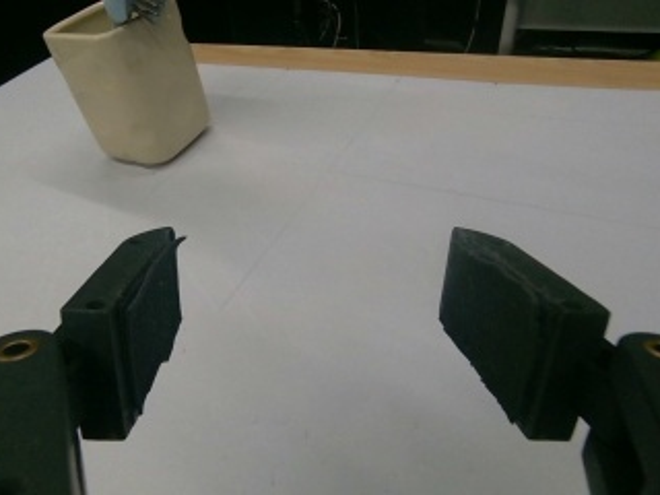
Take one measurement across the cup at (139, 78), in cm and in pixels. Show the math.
Physical size ≈ 9.7 cm
Opposite edges: (80, 108), (193, 52)
Apparent size = sqrt((193 - 80)^2 + (108 - 52)^2) = 126 px
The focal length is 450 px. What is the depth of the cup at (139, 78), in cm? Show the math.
Distance = focal length * physical size / apparent size = 450 * 9.7 / 126 = 34.6 cm
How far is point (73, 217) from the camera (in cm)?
33.6
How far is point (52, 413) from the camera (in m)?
0.06
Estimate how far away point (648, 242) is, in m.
0.23
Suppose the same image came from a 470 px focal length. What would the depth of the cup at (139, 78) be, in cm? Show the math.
Distance = focal length * physical size / apparent size = 470 * 9.7 / 126 = 36.2 cm
